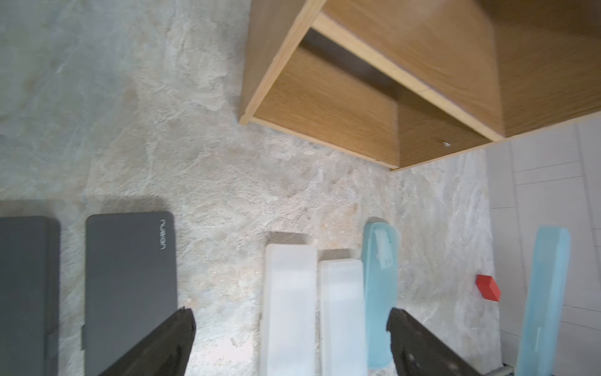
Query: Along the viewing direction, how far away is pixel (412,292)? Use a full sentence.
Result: In this image, the depth of pixel (412,292) is roughly 41.4 centimetres.
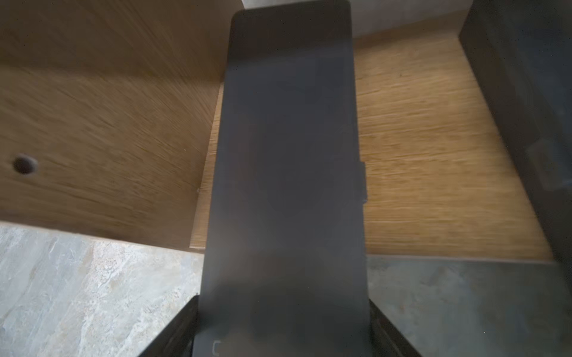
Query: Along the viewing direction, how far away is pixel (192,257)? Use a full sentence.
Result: In this image, the depth of pixel (192,257) is roughly 16.2 centimetres.
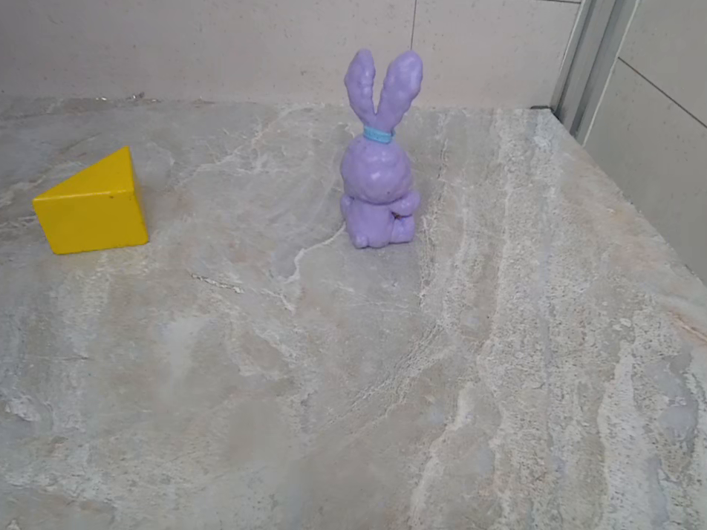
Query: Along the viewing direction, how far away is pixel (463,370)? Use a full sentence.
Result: In this image, the depth of pixel (463,370) is roughly 22.8 centimetres.
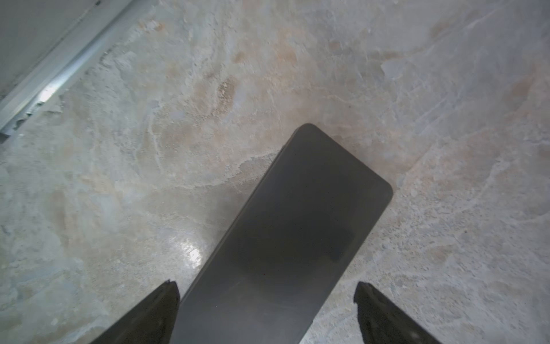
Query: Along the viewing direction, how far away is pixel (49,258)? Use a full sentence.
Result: In this image, the depth of pixel (49,258) is roughly 12.9 centimetres.
